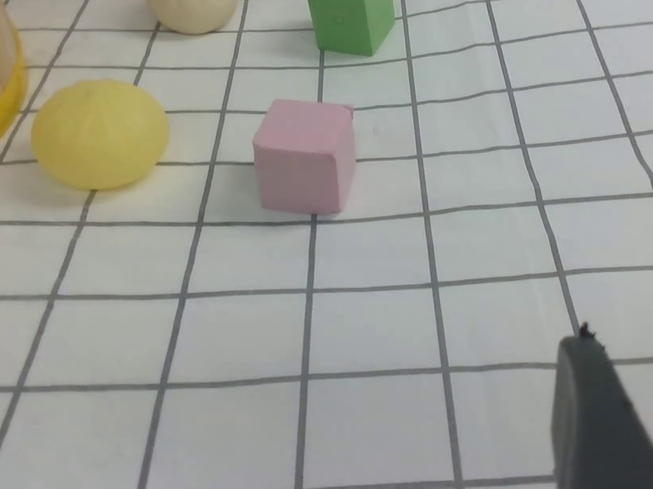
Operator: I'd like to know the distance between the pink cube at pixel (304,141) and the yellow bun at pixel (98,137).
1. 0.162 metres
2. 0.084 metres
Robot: 2. 0.084 metres
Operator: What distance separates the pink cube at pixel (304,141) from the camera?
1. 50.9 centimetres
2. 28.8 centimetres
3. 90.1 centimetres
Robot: 2. 28.8 centimetres
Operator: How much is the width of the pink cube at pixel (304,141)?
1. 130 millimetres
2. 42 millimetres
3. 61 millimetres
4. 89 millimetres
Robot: 2. 42 millimetres
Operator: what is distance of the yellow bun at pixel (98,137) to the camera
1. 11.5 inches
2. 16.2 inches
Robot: 1. 11.5 inches
